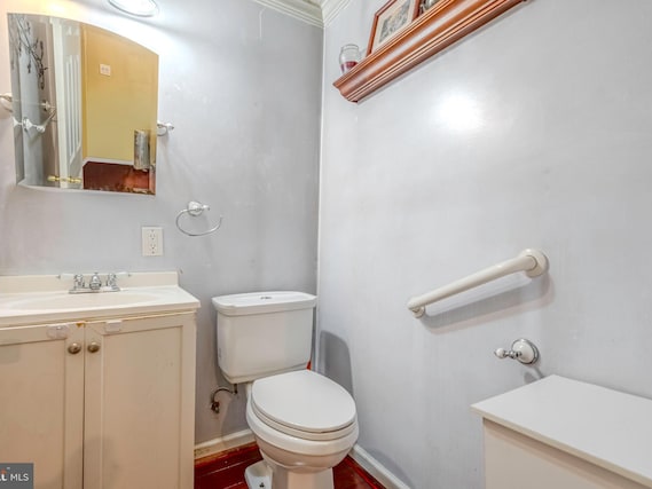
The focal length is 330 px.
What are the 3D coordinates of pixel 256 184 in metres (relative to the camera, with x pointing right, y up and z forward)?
(-0.37, 0.31, 1.72)

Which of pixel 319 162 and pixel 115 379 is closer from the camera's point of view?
pixel 115 379

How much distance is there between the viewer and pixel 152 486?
3.62 ft

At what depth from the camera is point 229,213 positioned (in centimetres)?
166

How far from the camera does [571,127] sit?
34.2 inches

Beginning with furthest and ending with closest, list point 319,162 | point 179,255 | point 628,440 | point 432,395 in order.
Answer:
1. point 319,162
2. point 179,255
3. point 432,395
4. point 628,440

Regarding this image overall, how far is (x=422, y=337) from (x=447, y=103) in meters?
0.87

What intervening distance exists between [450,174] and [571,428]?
2.67 ft

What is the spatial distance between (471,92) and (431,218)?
0.44 metres

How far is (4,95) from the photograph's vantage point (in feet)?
3.89

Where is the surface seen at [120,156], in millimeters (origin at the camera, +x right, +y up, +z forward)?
(-873, 375, 1392)

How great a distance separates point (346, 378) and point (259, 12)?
1.94 m

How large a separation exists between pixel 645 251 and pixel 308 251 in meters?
1.42

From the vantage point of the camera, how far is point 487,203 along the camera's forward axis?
1062 millimetres

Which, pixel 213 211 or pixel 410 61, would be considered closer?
pixel 410 61

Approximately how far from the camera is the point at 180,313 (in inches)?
44.7

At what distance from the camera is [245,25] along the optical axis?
66.1 inches

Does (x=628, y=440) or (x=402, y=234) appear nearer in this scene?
(x=628, y=440)

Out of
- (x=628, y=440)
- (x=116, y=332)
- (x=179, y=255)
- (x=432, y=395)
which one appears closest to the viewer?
(x=628, y=440)

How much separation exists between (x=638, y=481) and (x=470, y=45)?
1.19 meters

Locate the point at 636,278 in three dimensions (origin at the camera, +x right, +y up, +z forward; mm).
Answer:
(702, -78, 758)

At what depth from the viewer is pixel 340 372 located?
173cm

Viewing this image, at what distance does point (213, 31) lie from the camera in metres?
1.60
